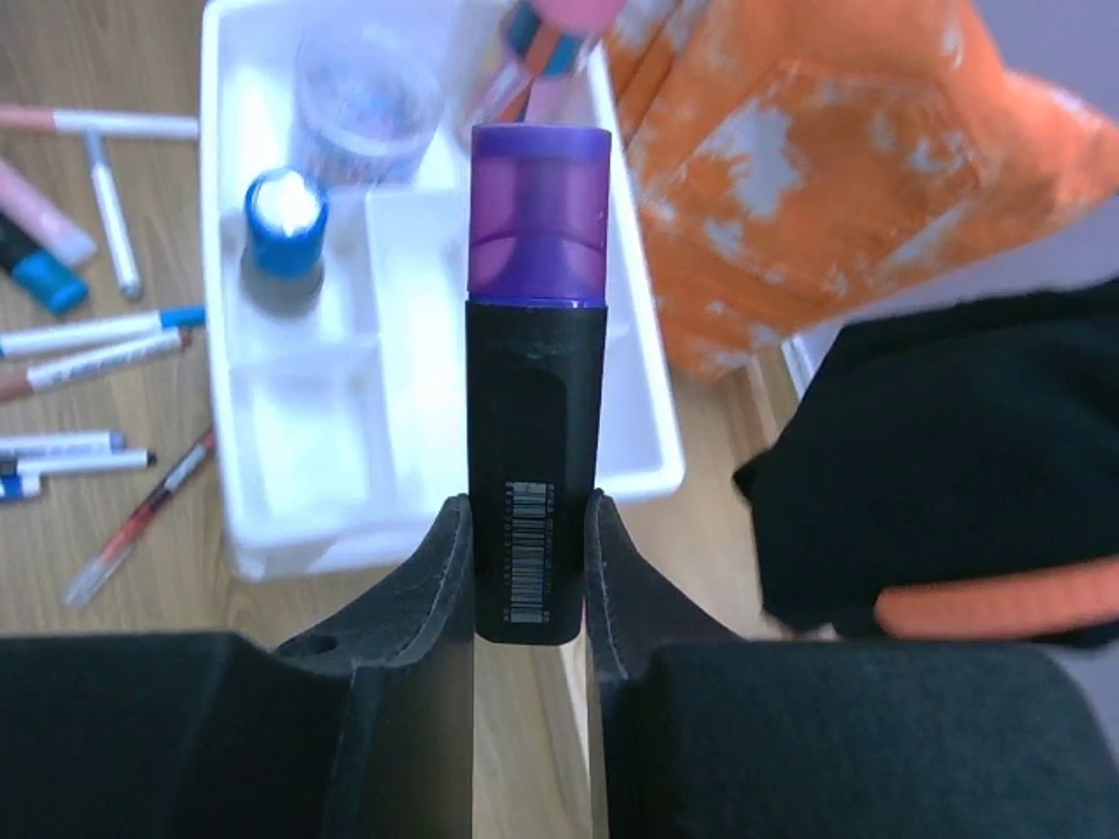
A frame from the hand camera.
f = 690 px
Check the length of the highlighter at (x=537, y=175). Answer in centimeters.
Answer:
approx. 10.1 cm
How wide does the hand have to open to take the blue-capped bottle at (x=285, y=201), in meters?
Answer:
approx. 0.026 m
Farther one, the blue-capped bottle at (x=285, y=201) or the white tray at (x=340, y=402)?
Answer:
the white tray
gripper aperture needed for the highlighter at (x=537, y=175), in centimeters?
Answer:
approx. 2.6 cm
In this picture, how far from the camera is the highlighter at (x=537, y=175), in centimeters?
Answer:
approx. 12.2 cm
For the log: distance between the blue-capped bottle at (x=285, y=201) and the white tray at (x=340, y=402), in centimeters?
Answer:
approx. 8.5 cm
